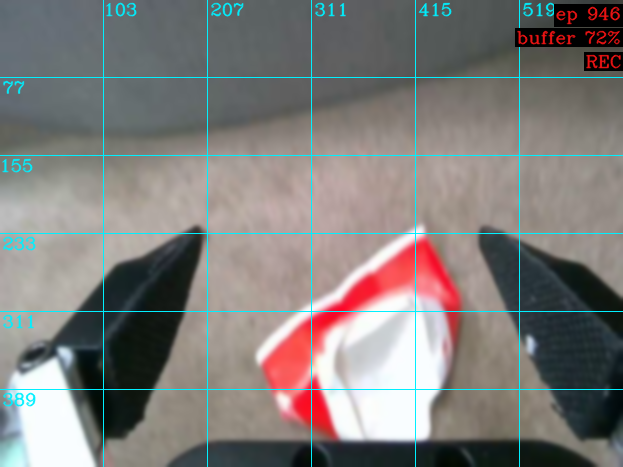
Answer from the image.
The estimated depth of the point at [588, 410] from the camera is 76 mm.
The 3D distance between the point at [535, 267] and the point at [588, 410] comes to 30 mm.
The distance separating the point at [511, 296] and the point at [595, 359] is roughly 31 mm.
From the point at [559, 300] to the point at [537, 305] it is 9 mm.
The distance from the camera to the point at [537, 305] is 93 mm.
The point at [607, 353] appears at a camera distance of 71 mm.
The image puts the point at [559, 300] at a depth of 84 mm.
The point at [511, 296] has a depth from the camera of 104 mm.
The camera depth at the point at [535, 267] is 93 mm.
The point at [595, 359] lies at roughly 74 mm from the camera.
